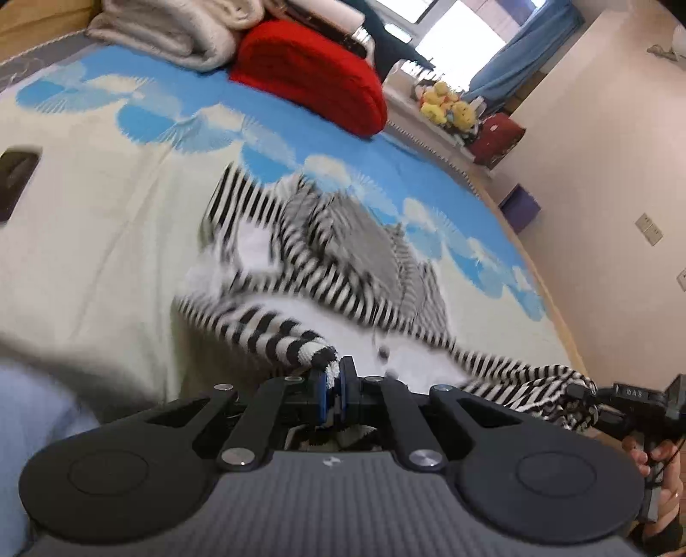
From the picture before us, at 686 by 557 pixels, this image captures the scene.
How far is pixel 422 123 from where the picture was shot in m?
1.508

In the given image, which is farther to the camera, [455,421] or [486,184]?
[486,184]

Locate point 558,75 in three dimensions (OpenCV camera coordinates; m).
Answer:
(1.475, -1.400, 1.354)

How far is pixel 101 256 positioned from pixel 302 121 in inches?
30.78

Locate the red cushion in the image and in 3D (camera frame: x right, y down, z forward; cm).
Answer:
[313,82], at (-7.1, -67.0, 88.6)

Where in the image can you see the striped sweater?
[343, 274]

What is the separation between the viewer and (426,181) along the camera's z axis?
46.18 inches

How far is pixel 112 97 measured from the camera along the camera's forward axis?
0.483 m

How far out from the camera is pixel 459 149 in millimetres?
1635

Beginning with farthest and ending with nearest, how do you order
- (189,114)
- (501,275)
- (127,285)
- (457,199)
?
(457,199) > (501,275) > (189,114) > (127,285)

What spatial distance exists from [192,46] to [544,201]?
1.830 metres

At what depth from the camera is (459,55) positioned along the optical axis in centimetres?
187.7

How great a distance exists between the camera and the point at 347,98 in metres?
0.939

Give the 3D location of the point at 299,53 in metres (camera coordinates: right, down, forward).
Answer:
(-0.113, -0.729, 0.794)

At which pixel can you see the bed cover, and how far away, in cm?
[107,223], 33.8 cm

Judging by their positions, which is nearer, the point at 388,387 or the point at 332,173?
the point at 388,387

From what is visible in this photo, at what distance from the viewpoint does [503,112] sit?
1.851 m

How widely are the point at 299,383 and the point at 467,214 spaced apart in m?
1.302

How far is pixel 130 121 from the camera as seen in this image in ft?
1.547

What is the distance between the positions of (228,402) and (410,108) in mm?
1712
